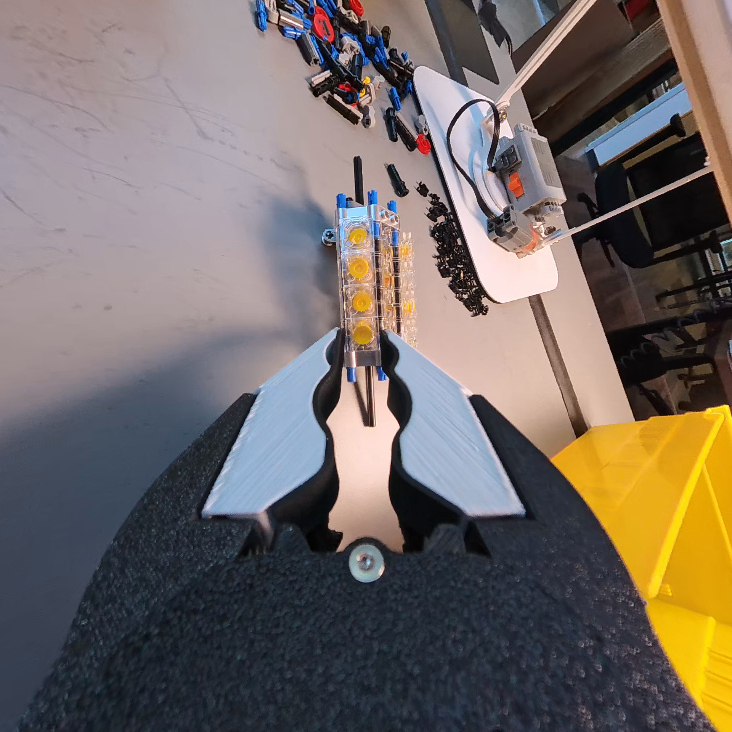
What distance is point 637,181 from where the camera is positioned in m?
1.648

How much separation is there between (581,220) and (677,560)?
9.412ft

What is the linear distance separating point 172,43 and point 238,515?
226mm

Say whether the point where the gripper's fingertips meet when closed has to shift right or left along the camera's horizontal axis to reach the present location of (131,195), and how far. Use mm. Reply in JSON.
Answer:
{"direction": "left", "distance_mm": 101}

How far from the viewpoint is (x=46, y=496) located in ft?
0.334

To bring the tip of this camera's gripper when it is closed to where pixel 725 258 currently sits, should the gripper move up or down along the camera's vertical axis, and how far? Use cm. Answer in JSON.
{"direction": "up", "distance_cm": 100.6}

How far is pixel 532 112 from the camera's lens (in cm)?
211.2

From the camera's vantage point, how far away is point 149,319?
0.419ft

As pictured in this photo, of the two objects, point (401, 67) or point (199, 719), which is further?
point (401, 67)

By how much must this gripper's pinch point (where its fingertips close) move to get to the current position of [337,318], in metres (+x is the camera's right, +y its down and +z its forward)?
(-0.017, -0.013, 0.028)

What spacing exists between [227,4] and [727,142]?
29.8 cm

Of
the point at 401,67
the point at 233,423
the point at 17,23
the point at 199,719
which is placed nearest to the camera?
the point at 199,719

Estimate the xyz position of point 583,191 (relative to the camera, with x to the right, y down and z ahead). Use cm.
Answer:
(186.6, -149.5, 263.9)

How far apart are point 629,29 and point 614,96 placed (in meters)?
0.266

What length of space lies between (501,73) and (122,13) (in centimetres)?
43.0

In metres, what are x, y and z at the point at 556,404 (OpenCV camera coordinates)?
(0.190, 0.039, 0.307)

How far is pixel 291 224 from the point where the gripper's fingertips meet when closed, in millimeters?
82

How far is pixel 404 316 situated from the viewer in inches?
6.58

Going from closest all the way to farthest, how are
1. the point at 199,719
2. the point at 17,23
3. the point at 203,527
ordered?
the point at 199,719, the point at 203,527, the point at 17,23

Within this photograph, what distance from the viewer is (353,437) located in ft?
0.562

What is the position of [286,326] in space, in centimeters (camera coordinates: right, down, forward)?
(-4.2, -2.1, 16.2)

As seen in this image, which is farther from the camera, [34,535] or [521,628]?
[34,535]

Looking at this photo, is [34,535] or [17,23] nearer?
[34,535]

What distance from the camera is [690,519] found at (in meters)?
0.292

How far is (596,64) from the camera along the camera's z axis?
1.803m

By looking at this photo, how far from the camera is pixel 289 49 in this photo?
19.8cm

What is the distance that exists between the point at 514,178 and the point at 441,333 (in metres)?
0.185
